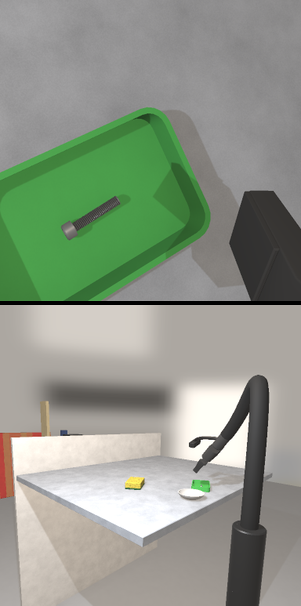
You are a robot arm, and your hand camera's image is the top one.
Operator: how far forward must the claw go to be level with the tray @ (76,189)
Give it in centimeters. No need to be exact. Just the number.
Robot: 7
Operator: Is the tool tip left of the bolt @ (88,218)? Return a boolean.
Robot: false
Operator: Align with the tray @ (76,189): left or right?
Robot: left
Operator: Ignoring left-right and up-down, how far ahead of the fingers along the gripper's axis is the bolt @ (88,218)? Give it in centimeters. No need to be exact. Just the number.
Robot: 6
